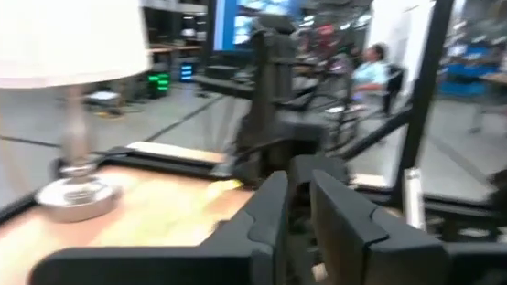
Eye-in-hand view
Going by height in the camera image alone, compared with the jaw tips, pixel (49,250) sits lower.
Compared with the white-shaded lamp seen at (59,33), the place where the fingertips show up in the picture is lower.
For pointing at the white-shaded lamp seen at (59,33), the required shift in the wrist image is up.
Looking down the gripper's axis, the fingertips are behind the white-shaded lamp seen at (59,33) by 0.32 meters.
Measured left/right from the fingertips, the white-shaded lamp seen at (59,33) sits 0.29 meters left.
